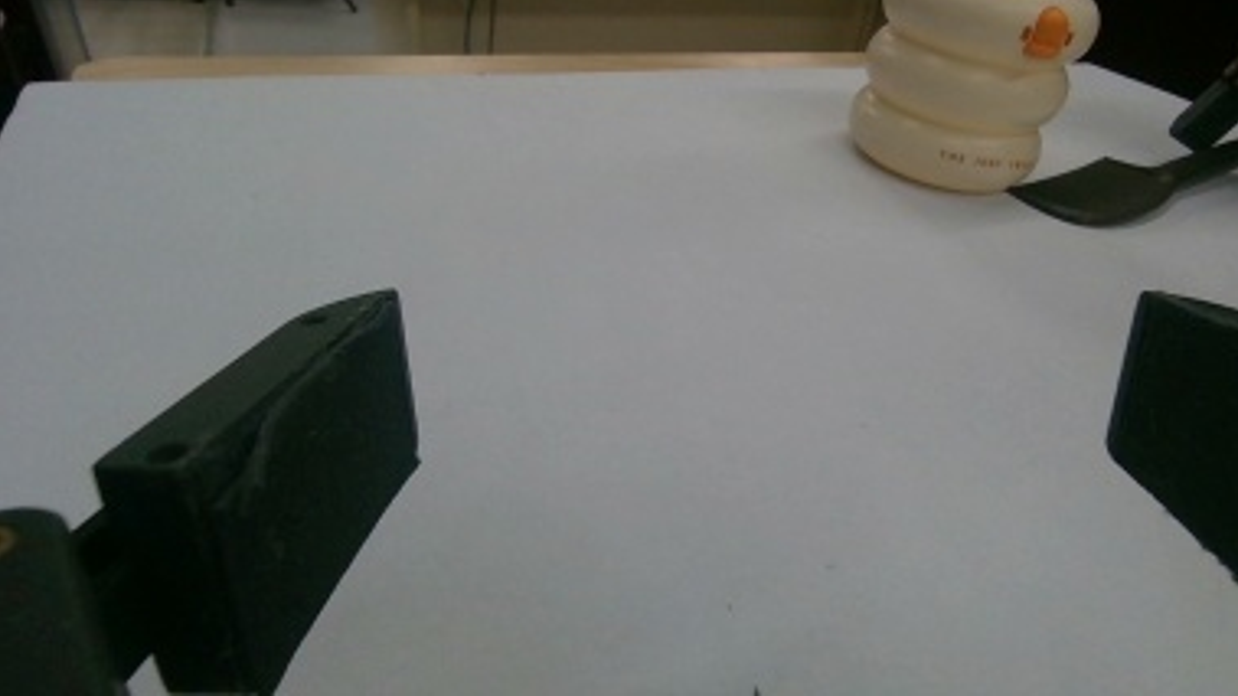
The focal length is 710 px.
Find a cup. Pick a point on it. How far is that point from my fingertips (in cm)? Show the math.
Where the fingertips would meet: pixel (749, 316), depth ≈ 11.2 cm
Cup: pixel (978, 66), depth ≈ 33.1 cm
Forward = object depth − fingertip depth = 33.1 − 11.2 = 21.9 cm
Right of the fingertips ≈ 12.7 cm
Down from the fingertips ≈ -11.3 cm
Total distance = √(forward² + right² + down²) = √(21.9² + 12.7² + (-11.3)²) = 27.7 cm
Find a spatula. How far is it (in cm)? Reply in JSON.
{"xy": [1118, 187], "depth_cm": 39.3}
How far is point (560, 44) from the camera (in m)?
1.612
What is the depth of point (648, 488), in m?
0.180
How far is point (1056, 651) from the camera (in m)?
0.158
